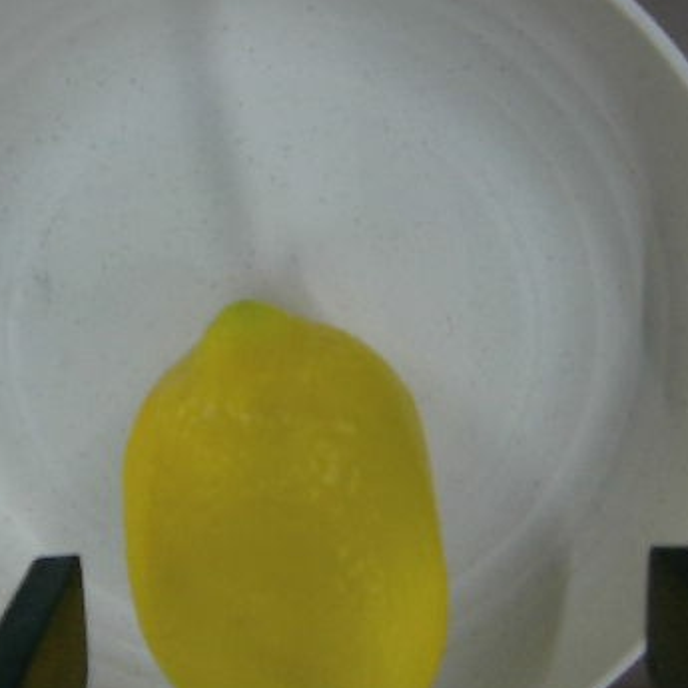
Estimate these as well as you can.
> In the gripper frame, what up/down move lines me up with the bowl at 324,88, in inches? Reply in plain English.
For the arm to point straight at the bowl at 324,88, its up/down shift in the gripper frame is 3.3 in up.
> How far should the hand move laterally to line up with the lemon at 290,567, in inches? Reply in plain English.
The lateral shift required before the jaws line up with the lemon at 290,567 is 0.5 in to the left.
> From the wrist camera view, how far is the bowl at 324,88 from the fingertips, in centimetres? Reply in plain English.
From the end effector fingertips to the bowl at 324,88 it is 9.4 cm.
